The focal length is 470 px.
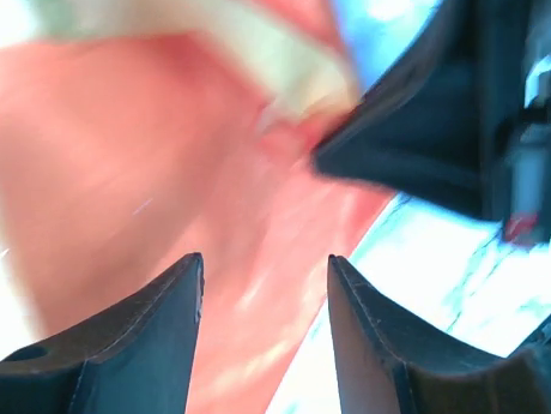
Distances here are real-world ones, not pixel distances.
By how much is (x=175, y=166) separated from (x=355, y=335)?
0.13 metres

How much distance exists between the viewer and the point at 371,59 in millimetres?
224

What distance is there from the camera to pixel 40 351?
0.08 m

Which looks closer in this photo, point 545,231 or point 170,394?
point 170,394

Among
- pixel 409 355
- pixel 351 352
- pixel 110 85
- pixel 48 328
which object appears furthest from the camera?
pixel 48 328

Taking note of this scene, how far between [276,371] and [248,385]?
1.7 centimetres

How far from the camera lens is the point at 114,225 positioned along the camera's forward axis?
0.20 metres

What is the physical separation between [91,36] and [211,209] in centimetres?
8.7

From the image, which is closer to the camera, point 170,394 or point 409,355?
point 409,355

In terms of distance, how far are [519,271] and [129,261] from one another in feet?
0.84

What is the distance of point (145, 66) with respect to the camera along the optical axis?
0.616ft

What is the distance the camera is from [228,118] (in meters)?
0.21

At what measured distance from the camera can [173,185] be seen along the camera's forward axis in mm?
207

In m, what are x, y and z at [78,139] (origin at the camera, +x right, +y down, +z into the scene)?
(-0.079, -0.027, 0.188)

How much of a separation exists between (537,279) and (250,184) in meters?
0.23

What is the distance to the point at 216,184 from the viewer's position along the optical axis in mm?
214

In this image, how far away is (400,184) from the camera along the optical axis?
0.18m

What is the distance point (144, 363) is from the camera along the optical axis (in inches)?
3.41

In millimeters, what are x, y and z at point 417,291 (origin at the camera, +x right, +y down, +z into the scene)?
(87, 51, 284)

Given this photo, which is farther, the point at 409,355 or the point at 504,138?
the point at 504,138

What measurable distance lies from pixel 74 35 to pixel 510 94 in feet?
0.50

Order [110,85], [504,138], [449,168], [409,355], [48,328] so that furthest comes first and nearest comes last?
[48,328] → [110,85] → [449,168] → [504,138] → [409,355]

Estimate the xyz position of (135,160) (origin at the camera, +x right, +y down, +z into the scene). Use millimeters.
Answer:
(-59, -20, 198)
